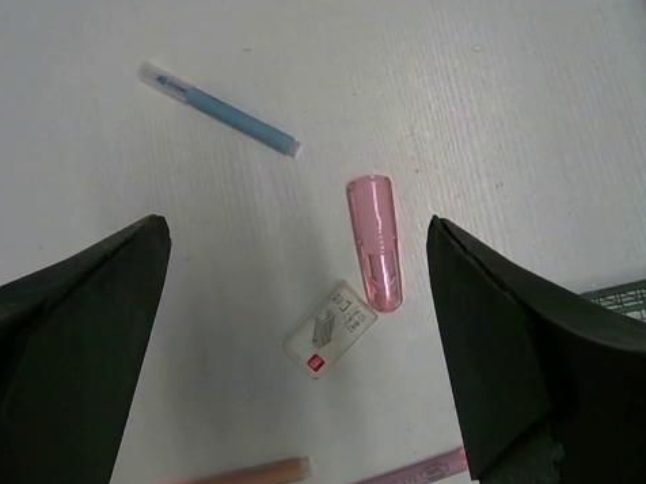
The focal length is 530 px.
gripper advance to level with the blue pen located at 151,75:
19 cm.
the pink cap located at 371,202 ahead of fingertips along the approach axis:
11 cm.
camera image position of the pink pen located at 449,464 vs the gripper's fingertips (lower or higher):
Lower.
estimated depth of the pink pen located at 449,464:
32 cm.
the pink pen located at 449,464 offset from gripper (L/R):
9 cm to the right.
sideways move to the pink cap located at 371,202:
4 cm to the right.
